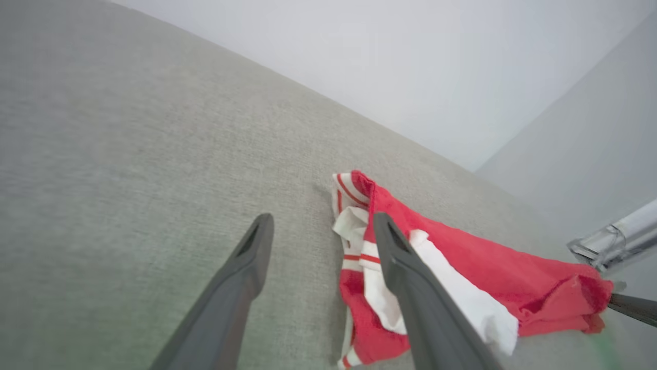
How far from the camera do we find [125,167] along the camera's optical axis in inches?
6.40

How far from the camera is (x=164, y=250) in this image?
0.476 ft

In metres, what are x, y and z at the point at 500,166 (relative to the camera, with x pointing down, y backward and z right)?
(-0.097, -0.824, 0.570)

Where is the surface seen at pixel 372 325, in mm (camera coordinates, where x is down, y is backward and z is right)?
(77, -148, 26)

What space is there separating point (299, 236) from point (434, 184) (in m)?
0.249

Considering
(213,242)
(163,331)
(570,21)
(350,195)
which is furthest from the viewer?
(570,21)

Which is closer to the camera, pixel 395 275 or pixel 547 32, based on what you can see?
pixel 395 275

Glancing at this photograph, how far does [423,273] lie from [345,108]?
0.370 meters

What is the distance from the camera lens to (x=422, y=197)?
0.319 m

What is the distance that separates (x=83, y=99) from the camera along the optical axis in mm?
182

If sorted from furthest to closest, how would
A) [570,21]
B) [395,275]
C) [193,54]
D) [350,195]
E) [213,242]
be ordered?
[570,21] → [193,54] → [350,195] → [213,242] → [395,275]

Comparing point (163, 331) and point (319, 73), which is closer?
point (163, 331)

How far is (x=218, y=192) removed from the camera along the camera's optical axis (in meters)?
0.184

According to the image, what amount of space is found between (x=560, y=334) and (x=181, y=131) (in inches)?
18.73

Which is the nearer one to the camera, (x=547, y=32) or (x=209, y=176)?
(x=209, y=176)

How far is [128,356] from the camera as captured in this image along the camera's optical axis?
11.3 centimetres

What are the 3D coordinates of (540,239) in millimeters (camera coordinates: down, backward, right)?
(81, -455, 392)

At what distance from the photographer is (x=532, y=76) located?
60.4cm

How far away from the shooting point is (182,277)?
0.141 metres

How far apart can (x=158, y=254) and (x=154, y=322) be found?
3.7cm

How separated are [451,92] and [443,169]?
1.011 ft

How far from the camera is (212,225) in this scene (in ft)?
0.547

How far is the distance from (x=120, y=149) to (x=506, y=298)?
1.218 ft
